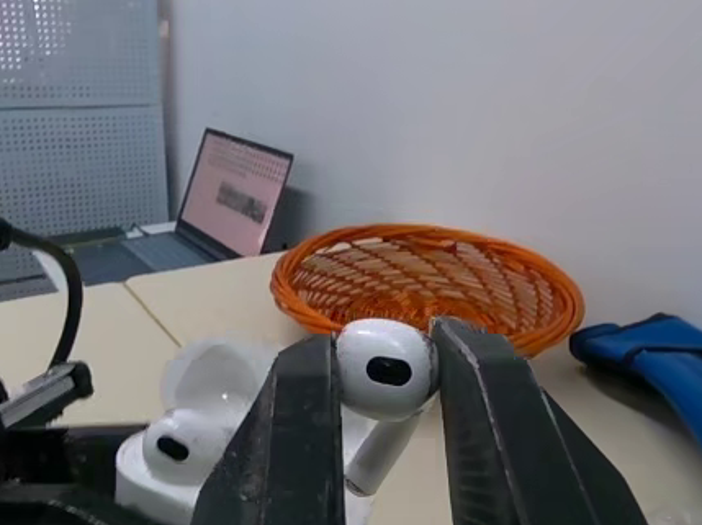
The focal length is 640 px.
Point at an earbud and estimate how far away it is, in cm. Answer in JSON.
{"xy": [387, 358], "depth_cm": 9.6}
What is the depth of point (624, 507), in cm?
6.4
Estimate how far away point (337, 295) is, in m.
0.641
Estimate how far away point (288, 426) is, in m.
0.072
